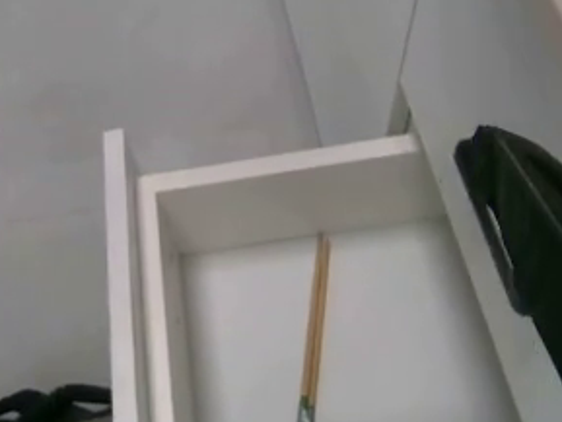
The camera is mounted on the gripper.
A straight line from the surface at (x=271, y=314) to the surface at (x=502, y=189) would be 53.0 centimeters long.
The vector from the surface at (x=535, y=421) to the surface at (x=397, y=125) has a length of 29.2 centimeters.
From the viewpoint of this photo, the surface at (x=502, y=189) is 12.2 centimeters away.
The straight-line distance between the surface at (x=502, y=45) and the surface at (x=201, y=269) is 39.9 centimeters.
The distance from the camera to the surface at (x=535, y=421) is 40.9 centimeters.
The surface at (x=232, y=158) has a depth from the camera of 112.8 centimeters.
